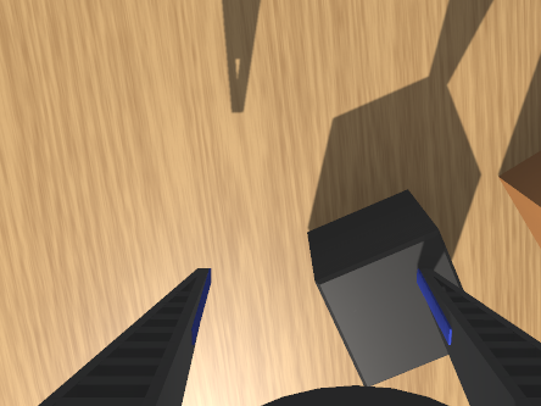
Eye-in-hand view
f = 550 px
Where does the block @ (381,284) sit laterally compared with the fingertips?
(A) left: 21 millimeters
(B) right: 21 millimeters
(B)
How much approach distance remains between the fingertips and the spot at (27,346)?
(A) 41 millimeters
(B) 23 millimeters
(A)
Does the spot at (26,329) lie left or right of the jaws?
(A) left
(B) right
(A)
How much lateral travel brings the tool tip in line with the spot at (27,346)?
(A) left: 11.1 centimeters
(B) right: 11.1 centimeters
(A)
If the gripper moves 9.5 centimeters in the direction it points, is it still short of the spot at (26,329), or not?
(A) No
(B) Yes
(A)
